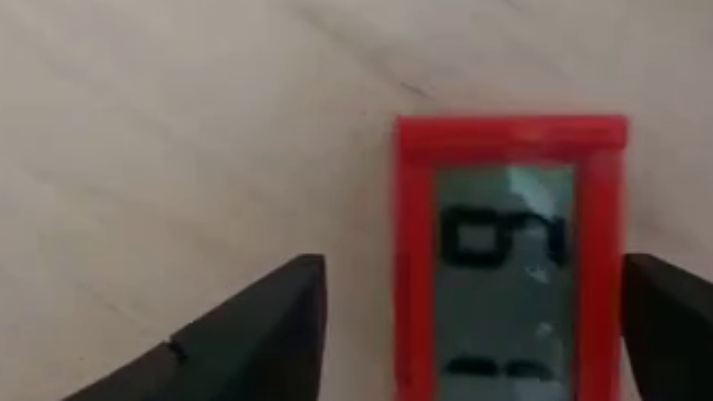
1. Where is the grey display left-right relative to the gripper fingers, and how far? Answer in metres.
0.004m to the right
